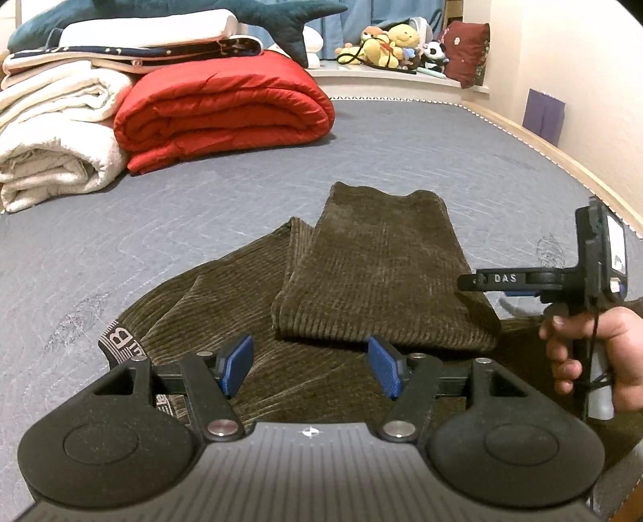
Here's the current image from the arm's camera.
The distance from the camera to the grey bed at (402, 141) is 30.6 inches.
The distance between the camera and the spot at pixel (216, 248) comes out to 17.4 inches.
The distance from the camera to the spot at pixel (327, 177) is 23.8 inches.
